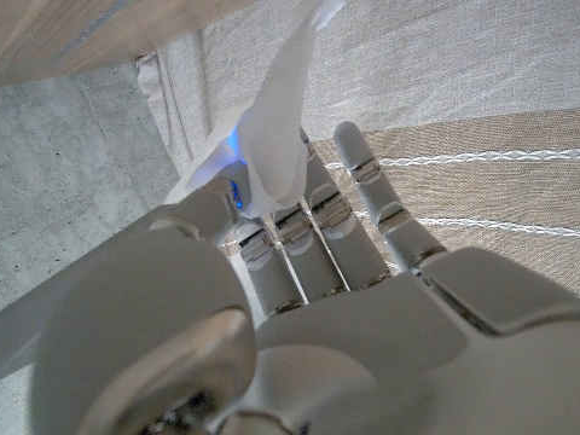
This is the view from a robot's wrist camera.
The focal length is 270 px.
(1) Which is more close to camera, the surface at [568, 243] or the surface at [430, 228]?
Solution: The surface at [568, 243]
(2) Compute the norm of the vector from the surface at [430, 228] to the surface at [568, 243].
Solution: 18 centimetres
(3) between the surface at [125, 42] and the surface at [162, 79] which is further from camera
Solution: The surface at [162, 79]
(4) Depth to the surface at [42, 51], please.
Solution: 43 centimetres
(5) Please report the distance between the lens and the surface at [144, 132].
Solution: 86 centimetres
